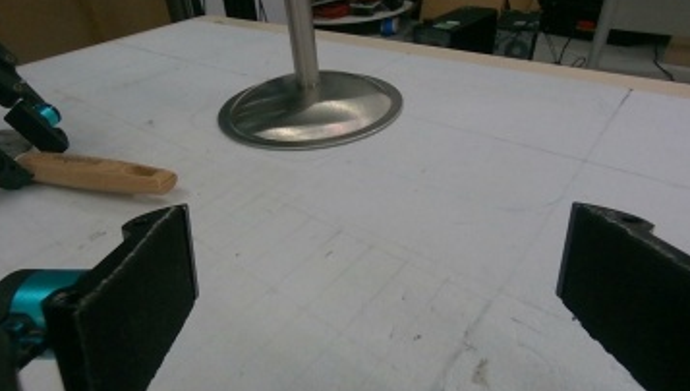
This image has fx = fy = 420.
Q: If I'm looking through this camera, how far away is the handle at (x=97, y=173), in millimetres?
A: 246mm
Q: Between point (x=397, y=51) and point (x=631, y=153), which is nearer the lens?
A: Point (x=631, y=153)
Q: Which is closest to the camera between point (x=478, y=333) and point (x=451, y=30)?
A: Point (x=478, y=333)
Q: Relative to point (x=109, y=306), how far back does point (x=594, y=192) sit, in millimetres?
A: 165mm
